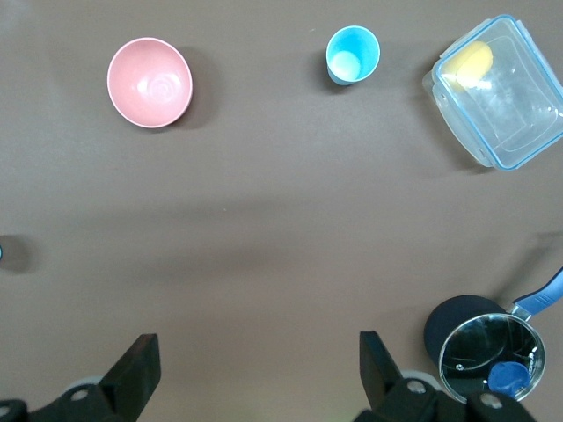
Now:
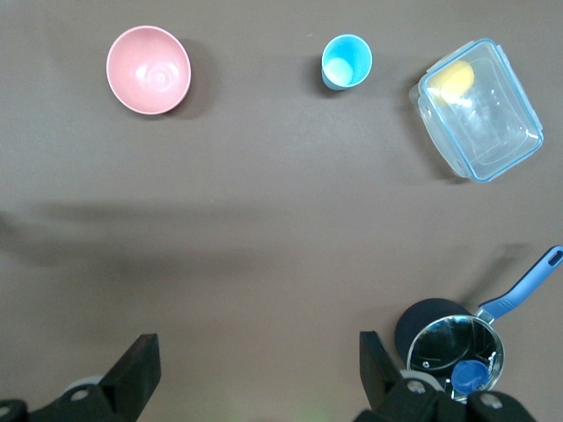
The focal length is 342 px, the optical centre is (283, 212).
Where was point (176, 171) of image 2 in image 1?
[186, 183]
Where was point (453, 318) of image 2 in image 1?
[486, 317]
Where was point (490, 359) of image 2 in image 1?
[529, 357]
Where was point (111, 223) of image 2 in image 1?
[126, 240]
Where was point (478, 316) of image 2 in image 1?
[513, 314]
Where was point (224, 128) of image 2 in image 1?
[231, 135]
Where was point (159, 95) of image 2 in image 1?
[162, 107]
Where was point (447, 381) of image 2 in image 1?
[484, 383]
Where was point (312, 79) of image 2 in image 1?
[318, 76]
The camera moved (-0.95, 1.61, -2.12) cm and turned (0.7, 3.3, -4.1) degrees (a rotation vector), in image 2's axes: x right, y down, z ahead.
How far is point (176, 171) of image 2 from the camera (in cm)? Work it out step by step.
Match in image 1: (186, 183)
Lens distortion: small
Corrected for the turn = (186, 183) rotated by (-0.7, -3.3, 4.1) degrees = (167, 179)
Shift in x = 167 - 176 = -9 px, too small to triangulate
Depth by eye ≈ 61.7 cm
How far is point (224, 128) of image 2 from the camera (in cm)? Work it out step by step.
Match in image 1: (231, 135)
Lens distortion: small
Corrected for the turn = (231, 135) rotated by (-0.7, -3.3, 4.1) degrees = (216, 134)
Shift in x = 216 - 224 = -8 px, too small to triangulate
Depth by eye ≈ 60.6 cm
